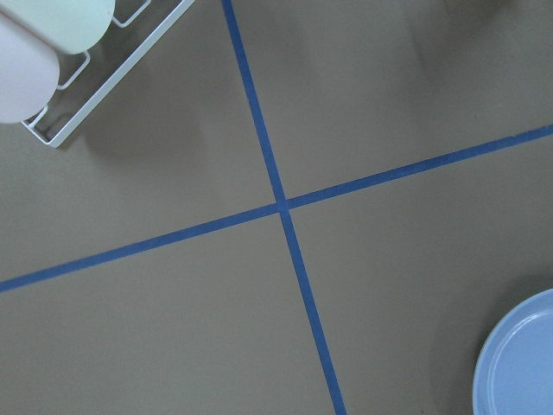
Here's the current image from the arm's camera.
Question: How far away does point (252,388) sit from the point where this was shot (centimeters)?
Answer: roughly 38.0cm

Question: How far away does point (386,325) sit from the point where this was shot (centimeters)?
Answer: roughly 38.0cm

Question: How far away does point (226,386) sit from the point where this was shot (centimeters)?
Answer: roughly 38.1cm

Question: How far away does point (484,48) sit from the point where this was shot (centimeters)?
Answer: roughly 39.5cm

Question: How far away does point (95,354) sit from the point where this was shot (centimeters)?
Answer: roughly 38.9cm

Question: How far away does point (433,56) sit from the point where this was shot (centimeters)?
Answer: roughly 39.7cm

